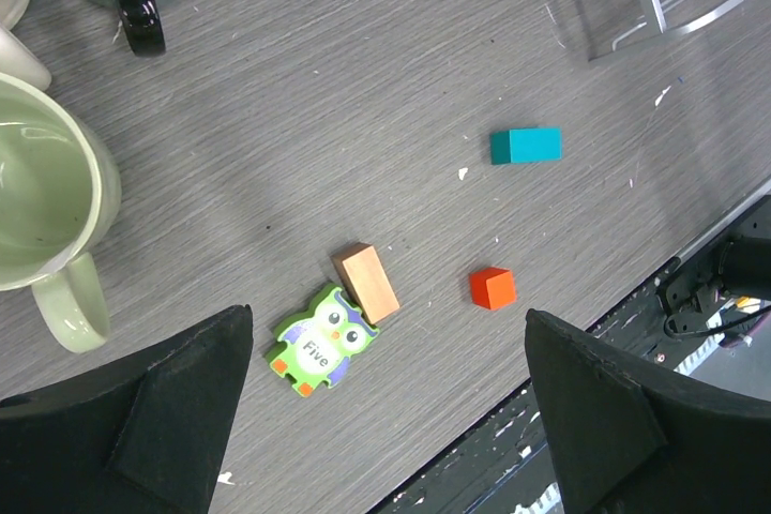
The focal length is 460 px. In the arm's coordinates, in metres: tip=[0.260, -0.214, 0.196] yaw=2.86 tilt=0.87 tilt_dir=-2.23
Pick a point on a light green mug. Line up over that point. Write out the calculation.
Light green mug: pixel (5, 203)
Spot straight below the gripper: (284, 267)
Error right in the picture: about -0.150 m
Error up in the picture: about 0.041 m
Picture right, in the arm's axes = (cos(yaw), sin(yaw)) = (cos(2.86), sin(2.86)) = (-0.961, 0.278)
Picture up, in the arm's axes = (-sin(yaw), cos(yaw)) = (-0.278, -0.961)
Move = error right * picture right + error up * picture up = -0.150 * (-0.961, 0.278) + 0.041 * (-0.278, -0.961) = (0.133, -0.081) m
New position = tip + move = (0.260, -0.214) + (0.133, -0.081) = (0.393, -0.295) m
Length of the move = sqrt(0.133^2 + (-0.081)^2) = 0.156 m
Lined up already (within 0.02 m)? 0.156 >= 0.02, so no
